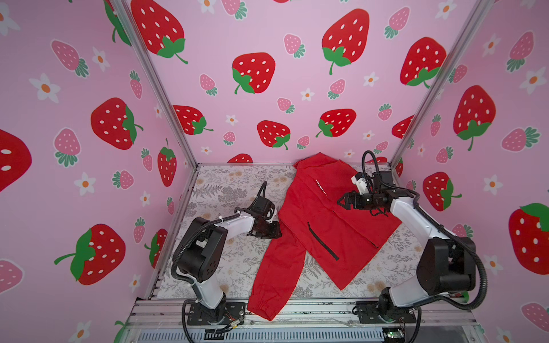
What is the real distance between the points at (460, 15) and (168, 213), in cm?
141.4
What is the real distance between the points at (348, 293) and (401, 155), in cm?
82.0
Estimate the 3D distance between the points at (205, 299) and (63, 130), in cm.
56.9
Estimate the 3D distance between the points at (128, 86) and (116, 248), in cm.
57.1
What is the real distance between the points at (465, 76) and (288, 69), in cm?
67.0
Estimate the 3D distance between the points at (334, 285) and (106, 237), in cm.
81.2
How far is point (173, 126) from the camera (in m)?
1.02
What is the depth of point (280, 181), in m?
1.15
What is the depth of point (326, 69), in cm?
86.8
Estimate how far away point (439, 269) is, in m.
0.44
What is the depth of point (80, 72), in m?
0.57
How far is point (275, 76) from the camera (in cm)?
88.8
